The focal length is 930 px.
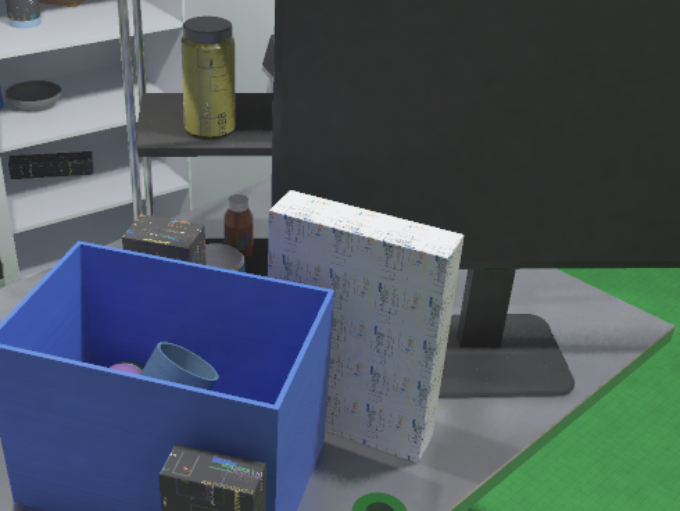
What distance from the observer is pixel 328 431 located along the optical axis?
3.675ft

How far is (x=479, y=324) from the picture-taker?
4.081 ft

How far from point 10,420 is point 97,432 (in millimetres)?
99

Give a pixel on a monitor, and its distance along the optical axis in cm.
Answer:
(530,129), 108.6 cm

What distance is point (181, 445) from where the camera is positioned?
880 mm

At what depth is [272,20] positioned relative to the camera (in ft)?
5.84

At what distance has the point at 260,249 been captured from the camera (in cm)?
144.3

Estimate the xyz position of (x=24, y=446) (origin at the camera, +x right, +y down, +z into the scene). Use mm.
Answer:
(-327, 197, 941)

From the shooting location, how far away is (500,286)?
3.984ft

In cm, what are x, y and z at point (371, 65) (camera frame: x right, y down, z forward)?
(3.3, -20.5, 102.5)

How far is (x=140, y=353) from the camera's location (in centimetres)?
110.2

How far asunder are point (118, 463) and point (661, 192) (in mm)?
711

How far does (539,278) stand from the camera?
1440 mm

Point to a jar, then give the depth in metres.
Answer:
(208, 77), 1.156 metres
